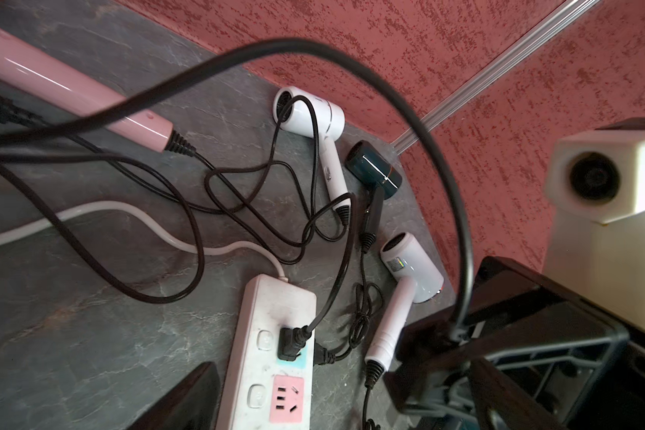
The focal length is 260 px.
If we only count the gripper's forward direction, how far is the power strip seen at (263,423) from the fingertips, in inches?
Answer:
2.3in.
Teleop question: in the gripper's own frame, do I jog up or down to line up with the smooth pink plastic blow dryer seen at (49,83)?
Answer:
Up.
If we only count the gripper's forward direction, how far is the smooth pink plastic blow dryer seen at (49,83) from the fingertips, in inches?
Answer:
6.4in.
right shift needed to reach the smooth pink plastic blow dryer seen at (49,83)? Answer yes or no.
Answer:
No.
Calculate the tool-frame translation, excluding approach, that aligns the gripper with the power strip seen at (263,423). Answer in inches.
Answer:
Left: 2.6in and down: 5.6in.
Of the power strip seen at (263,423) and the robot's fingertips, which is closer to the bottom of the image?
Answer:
The power strip seen at (263,423).
